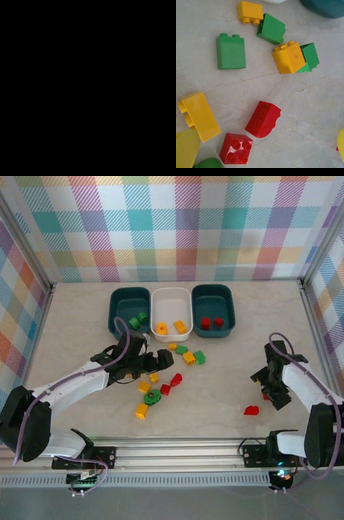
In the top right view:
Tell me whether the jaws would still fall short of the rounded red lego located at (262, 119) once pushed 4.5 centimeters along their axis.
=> yes
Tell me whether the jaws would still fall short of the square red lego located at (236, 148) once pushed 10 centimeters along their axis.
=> no
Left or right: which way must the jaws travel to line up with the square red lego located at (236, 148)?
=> Left for the square red lego located at (236, 148).
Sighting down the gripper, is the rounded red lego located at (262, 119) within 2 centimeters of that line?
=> no
